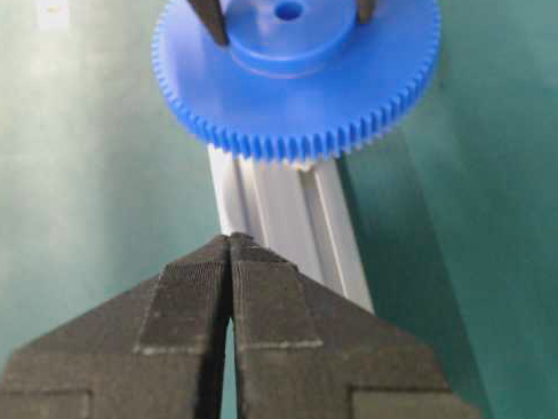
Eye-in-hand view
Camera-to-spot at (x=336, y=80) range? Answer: 256 millimetres
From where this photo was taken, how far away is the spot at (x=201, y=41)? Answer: 275 millimetres
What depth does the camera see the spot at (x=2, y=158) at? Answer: 398 millimetres
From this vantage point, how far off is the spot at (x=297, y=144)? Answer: 246 millimetres
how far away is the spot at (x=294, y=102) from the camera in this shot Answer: 254 millimetres
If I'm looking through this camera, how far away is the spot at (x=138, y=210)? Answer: 379 millimetres
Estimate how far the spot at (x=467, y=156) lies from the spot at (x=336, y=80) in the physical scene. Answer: 157 millimetres
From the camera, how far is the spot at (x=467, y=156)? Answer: 391 millimetres
